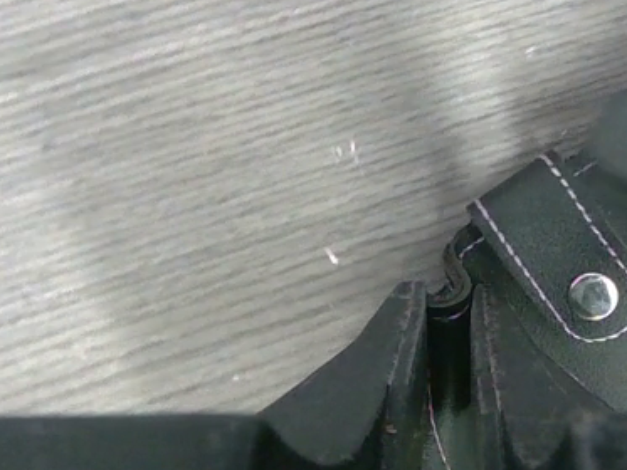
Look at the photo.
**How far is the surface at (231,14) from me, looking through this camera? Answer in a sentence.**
The surface at (231,14) has a depth from the camera of 15.2 centimetres.

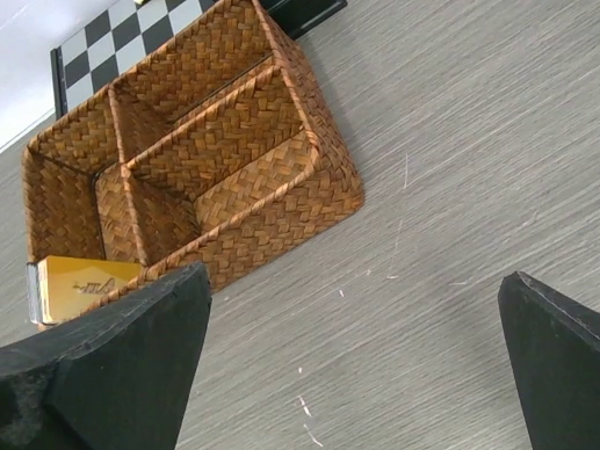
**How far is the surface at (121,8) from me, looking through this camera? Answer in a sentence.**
The surface at (121,8) has a depth from the camera of 55.7 centimetres.

